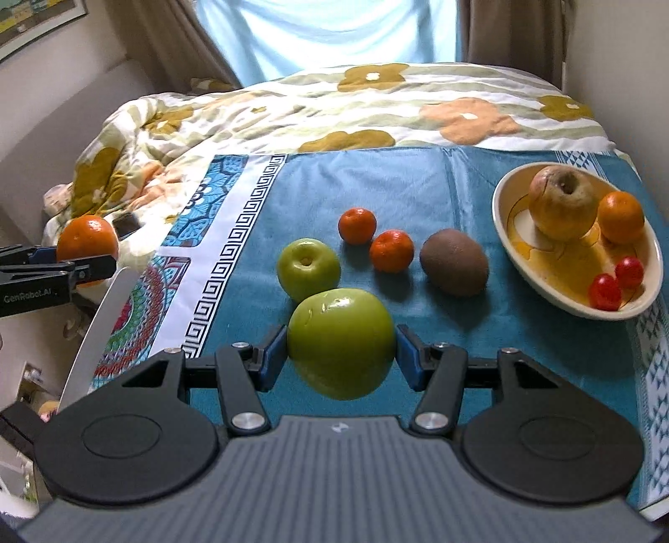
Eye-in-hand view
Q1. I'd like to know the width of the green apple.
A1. 0.045 m

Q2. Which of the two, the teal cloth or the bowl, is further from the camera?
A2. the teal cloth

